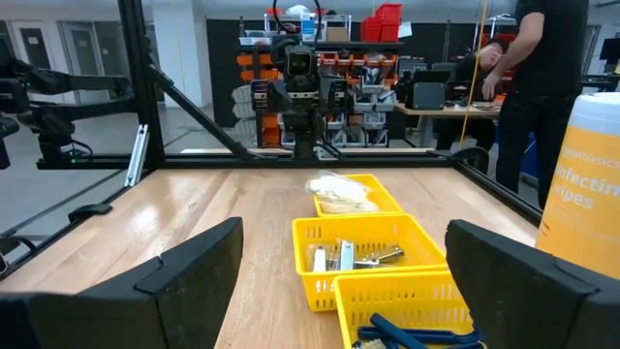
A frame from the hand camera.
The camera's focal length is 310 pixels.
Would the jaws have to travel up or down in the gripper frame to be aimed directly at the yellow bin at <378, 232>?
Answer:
It's down.
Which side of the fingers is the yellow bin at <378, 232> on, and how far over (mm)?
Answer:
Looks like 74 mm right.
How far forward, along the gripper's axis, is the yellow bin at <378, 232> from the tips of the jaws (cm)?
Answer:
Looks like 25.2 cm.
